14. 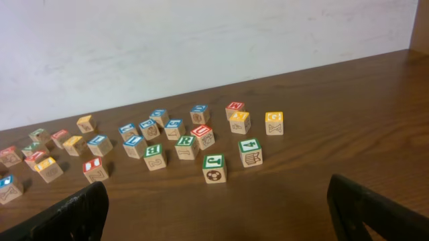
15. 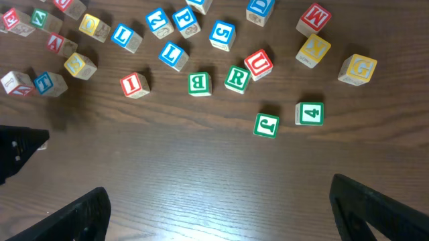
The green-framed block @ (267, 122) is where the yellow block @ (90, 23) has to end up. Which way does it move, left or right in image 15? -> right
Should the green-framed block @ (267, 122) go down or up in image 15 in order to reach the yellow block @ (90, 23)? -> up
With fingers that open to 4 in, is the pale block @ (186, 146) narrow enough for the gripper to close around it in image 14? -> yes
